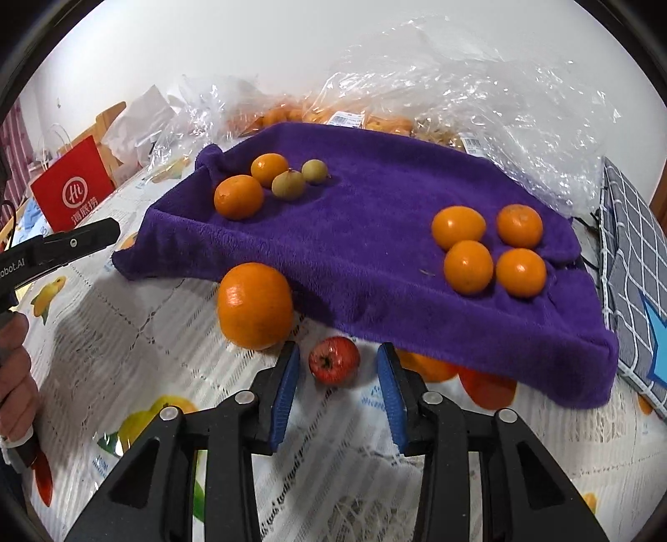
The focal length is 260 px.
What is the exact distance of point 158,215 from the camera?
146 mm

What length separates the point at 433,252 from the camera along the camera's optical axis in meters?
0.169

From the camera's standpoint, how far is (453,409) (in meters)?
0.069

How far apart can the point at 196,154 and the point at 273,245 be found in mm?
290

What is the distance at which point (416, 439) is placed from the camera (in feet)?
0.206

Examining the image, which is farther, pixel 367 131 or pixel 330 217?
pixel 367 131

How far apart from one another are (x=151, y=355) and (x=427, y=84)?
430mm

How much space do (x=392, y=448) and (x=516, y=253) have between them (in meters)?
0.136

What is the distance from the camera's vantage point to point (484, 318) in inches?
3.98

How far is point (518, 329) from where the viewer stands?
0.318 ft

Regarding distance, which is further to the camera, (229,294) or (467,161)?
(467,161)

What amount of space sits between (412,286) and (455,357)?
0.048 m

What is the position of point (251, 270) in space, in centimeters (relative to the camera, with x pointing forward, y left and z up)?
(11.2, 4.0, 0.6)

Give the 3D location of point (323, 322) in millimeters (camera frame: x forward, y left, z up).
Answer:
(138, 8, -21)

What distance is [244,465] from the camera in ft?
0.153

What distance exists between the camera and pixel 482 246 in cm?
13.6

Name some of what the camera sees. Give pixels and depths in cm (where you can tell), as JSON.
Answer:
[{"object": "apple", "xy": [334, 360], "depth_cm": 10.8}, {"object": "red paper bag", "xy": [70, 192]}, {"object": "tablecloth", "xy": [175, 333], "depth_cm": 13.1}, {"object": "loose orange", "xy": [255, 305], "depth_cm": 10.4}, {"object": "grey checked cloth", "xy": [629, 249]}]

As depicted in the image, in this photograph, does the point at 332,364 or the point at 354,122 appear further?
the point at 354,122
